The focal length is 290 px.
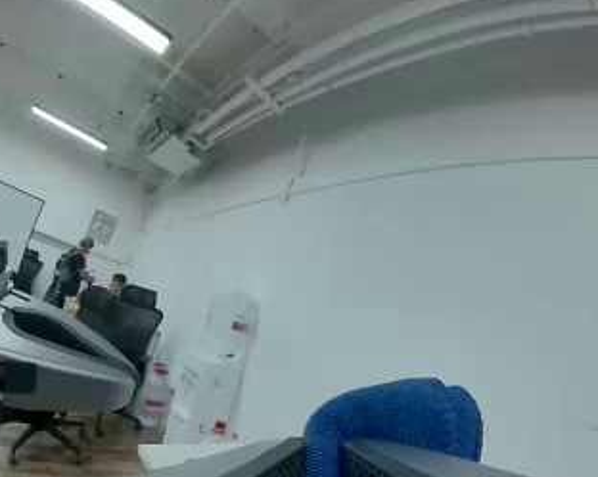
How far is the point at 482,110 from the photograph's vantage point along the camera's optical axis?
142.9 cm

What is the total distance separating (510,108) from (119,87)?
4191 mm

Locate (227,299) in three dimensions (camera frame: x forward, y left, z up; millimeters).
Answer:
(1868, 476, -392)

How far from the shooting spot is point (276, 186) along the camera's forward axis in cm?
248.7

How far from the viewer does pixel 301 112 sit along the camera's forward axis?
2.844 meters

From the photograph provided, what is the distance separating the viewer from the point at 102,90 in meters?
3.493

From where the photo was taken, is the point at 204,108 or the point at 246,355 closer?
the point at 246,355

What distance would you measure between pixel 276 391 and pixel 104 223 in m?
4.795

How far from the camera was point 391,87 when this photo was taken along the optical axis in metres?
2.068

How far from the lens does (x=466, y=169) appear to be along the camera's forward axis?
1331 mm

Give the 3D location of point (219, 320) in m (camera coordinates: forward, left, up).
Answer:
(1.821, 0.525, -0.521)

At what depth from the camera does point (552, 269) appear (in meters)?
0.865

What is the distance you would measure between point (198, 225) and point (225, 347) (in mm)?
1872

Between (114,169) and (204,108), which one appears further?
(114,169)

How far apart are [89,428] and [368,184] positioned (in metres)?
2.657

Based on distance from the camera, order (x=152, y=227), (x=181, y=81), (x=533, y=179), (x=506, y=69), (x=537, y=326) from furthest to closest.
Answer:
(x=152, y=227) → (x=181, y=81) → (x=506, y=69) → (x=533, y=179) → (x=537, y=326)

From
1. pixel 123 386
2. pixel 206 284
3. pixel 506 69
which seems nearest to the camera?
pixel 123 386

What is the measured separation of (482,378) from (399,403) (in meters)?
1.101

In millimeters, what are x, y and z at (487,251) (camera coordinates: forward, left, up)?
(1081, -793, -33)

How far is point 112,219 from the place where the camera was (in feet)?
15.998

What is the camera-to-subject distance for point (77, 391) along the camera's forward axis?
4.96 inches

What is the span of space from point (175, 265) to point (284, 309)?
6.831 ft

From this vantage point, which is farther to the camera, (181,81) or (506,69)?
(181,81)
